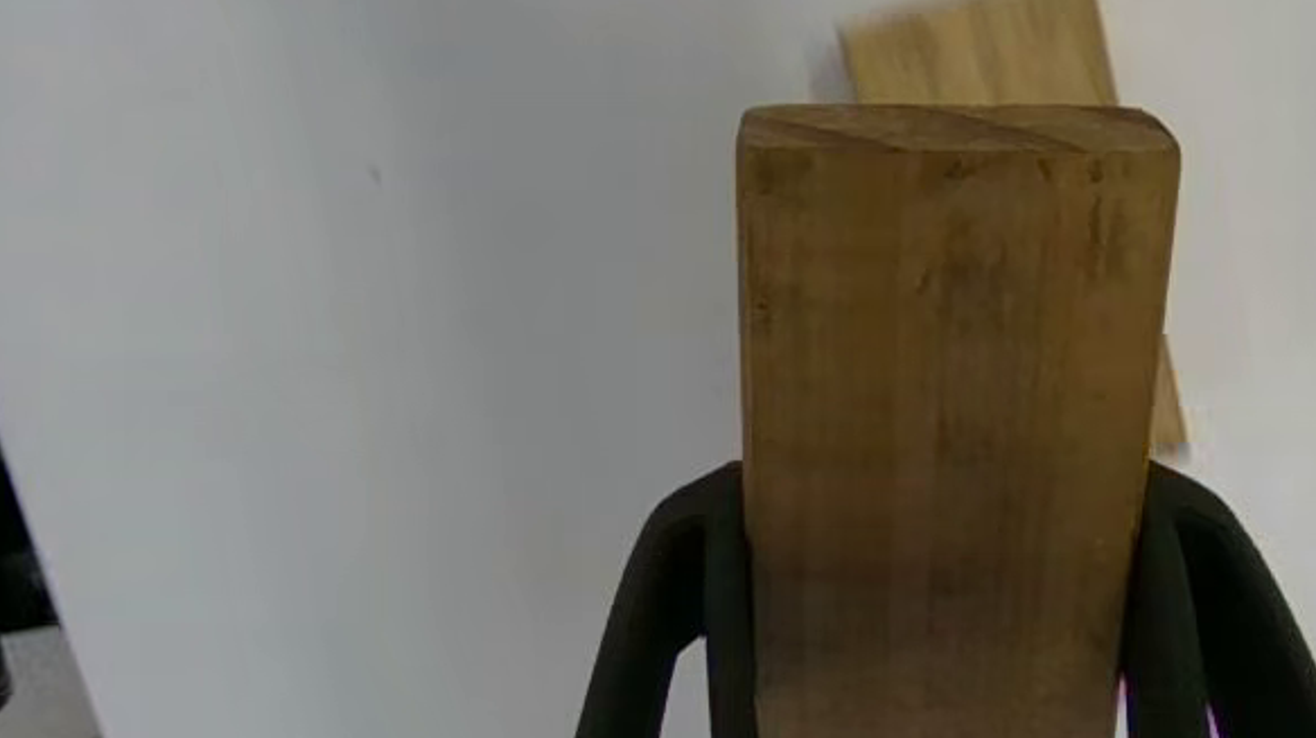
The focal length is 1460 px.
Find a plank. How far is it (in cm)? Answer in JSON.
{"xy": [955, 233], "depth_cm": 11.0}
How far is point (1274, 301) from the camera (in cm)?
23.4
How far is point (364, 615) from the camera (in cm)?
25.2
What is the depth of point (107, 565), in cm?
25.0
